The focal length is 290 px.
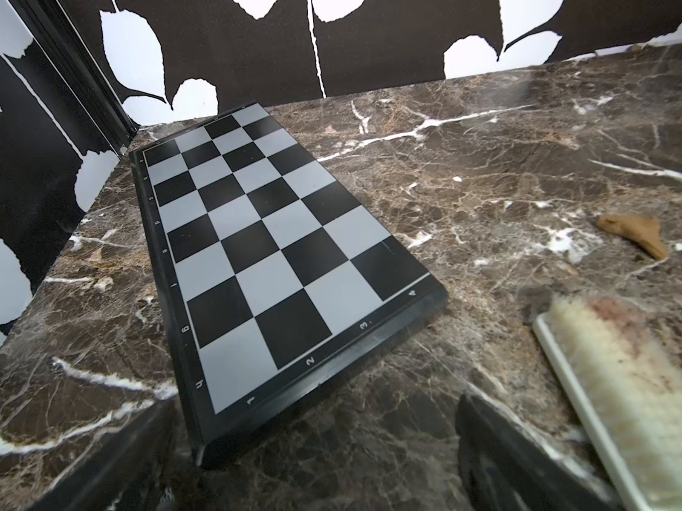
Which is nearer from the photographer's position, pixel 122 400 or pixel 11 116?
pixel 122 400

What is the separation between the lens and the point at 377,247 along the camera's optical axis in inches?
6.93

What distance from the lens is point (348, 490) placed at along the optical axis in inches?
5.25

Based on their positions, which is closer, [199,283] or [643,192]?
[199,283]

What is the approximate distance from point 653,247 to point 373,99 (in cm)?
27.0

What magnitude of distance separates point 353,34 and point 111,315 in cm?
37.0

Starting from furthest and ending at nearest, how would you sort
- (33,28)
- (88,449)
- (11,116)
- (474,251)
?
1. (33,28)
2. (11,116)
3. (474,251)
4. (88,449)

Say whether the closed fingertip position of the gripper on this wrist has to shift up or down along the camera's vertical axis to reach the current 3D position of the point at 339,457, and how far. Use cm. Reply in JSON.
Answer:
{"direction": "down", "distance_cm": 4.2}

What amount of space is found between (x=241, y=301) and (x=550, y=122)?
315 millimetres

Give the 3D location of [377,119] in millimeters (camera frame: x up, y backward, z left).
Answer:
(139, -314, -37)

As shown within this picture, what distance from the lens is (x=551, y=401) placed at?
15.3cm

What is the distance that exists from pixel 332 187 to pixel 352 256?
0.062 metres

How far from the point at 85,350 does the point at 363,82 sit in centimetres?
39.8

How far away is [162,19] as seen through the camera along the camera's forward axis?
30.2 centimetres

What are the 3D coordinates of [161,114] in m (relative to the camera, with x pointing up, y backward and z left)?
(0.186, -0.376, 0.254)

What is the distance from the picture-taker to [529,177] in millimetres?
245

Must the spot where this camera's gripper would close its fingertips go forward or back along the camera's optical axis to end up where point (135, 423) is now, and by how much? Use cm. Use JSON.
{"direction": "back", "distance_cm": 2.0}

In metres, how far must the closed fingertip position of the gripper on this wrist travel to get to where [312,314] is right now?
0.060

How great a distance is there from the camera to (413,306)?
154 mm

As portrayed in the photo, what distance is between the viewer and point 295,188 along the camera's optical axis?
0.697ft

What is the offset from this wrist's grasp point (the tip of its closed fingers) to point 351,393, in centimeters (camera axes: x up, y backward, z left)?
(-2.1, -6.1, -1.4)

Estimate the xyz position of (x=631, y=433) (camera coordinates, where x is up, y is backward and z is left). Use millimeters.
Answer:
(-66, -128, -114)

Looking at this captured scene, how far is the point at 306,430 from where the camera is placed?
14.7cm

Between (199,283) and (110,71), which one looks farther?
(110,71)

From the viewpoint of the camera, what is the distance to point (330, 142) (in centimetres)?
29.6

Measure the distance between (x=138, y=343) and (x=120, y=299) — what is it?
0.143 ft

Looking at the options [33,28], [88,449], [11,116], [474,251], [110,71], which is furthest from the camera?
[110,71]
